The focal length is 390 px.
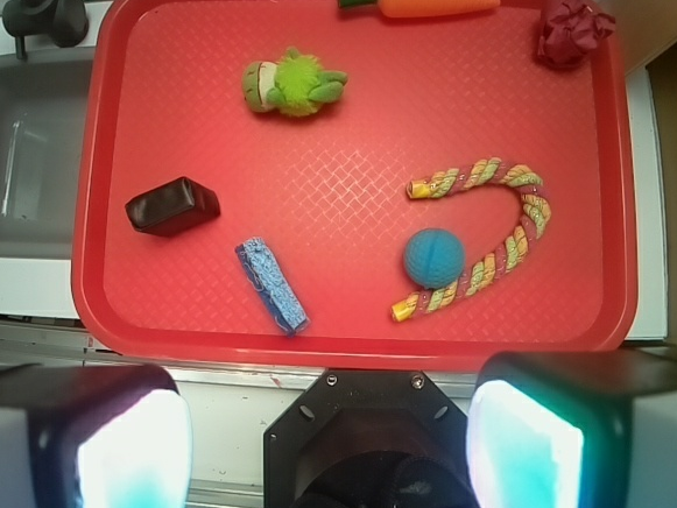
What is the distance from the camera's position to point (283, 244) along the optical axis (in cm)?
29.3

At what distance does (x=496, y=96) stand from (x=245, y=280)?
245 millimetres

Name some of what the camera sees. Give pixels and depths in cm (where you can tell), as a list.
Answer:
- red tray (359,332): 28.9 cm
- curved rope toy (517,245)
- blue ball (435,258): 26.5 cm
- green plush (295,85): 26.6 cm
- sink (15,153): 29.8 cm
- blue sponge (272,286): 26.2 cm

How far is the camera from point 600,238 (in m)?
0.297

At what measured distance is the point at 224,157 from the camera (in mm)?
296

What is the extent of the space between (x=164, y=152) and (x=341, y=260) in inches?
6.51

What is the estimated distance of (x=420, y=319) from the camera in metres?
0.290

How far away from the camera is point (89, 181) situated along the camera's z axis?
11.01 inches

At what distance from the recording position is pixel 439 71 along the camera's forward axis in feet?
0.998

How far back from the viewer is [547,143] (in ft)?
0.989

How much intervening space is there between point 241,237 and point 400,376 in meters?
0.155

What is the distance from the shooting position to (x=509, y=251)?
0.922 ft

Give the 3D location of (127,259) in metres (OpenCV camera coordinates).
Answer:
(-0.166, 0.004, 0.291)

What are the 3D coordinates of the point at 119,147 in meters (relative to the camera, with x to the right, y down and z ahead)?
(-0.177, -0.087, 0.296)

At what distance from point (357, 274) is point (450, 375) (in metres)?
0.102
